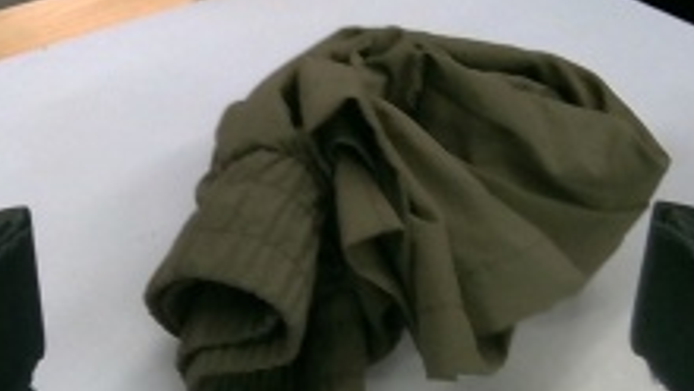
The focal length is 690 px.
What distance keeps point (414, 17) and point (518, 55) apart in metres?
0.217

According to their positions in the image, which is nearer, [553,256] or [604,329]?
[553,256]

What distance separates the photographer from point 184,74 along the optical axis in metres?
0.400

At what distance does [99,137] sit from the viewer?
0.349 metres

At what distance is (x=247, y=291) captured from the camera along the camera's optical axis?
0.196 metres

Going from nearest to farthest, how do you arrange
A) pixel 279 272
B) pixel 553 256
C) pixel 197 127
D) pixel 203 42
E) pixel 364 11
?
pixel 279 272
pixel 553 256
pixel 197 127
pixel 203 42
pixel 364 11

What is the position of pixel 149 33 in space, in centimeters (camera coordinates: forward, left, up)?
(42.7, 12.7, 10.4)

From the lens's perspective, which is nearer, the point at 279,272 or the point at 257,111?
the point at 279,272

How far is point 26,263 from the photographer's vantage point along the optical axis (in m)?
0.084

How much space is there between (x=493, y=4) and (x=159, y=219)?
317 millimetres

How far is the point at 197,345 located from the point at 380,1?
0.347 metres

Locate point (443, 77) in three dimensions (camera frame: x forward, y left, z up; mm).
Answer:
(253, -34, 43)

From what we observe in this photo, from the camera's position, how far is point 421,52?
25.4 centimetres

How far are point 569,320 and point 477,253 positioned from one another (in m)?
0.120

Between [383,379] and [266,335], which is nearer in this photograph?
[266,335]

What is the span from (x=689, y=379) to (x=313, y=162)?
0.141 metres

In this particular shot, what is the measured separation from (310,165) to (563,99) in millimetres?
122

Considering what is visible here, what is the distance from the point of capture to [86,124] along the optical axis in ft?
1.164

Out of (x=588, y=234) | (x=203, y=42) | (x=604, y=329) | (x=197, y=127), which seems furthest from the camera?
(x=203, y=42)

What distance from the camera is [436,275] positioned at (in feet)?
0.662

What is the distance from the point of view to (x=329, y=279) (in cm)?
23.9

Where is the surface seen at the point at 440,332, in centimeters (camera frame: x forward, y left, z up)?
(19.8, -2.6, -3.9)

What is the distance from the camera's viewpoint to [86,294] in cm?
27.6
